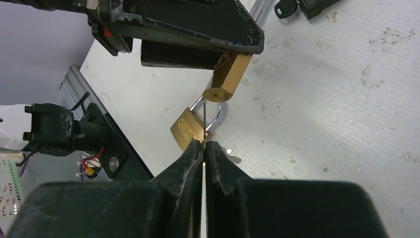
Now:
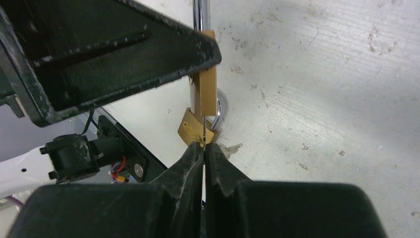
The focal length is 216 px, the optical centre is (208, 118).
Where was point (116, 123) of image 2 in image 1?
[106, 113]
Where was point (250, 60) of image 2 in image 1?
[258, 75]
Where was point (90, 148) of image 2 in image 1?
[73, 126]
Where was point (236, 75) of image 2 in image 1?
[243, 85]
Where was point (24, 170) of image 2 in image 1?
[0, 120]
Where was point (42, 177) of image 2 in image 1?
[16, 134]
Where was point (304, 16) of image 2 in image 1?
[312, 48]
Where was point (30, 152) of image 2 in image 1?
[15, 106]
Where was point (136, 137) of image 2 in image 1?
[123, 130]
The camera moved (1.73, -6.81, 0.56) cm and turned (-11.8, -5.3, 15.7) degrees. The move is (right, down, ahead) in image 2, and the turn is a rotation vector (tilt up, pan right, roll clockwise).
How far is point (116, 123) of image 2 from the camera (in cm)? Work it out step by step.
Match in image 1: (106, 113)
Lens distortion: small
With the camera's turn undone = (106, 113) rotated by (11.8, 5.3, -15.7) degrees = (125, 94)
Parallax in y = 94 - 123 = -29 px
Pixels from centre = 94 - 118 = -24 px
Depth = (focal length × move down - pixels from centre × move ahead) / parallax = (216 × (-6.81) - (-24) × 0.56) / (-29) = (-1470.96 - (-13.44)) / (-29) = -1457.52 / (-29) = 50.3 cm
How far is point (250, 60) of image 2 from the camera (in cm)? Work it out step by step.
Match in image 1: (258, 75)
Lens distortion: small
With the camera's turn undone = (258, 75) rotated by (11.8, 5.3, -15.7) degrees = (262, 8)
Parallax in y = 8 - 60 = -52 px
Pixels from centre = 8 - 118 = -110 px
Depth = (focal length × move down - pixels from centre × move ahead) / parallax = (216 × (-6.81) - (-110) × 0.56) / (-52) = (-1470.96 - (-61.6)) / (-52) = -1409.36 / (-52) = 27.1 cm
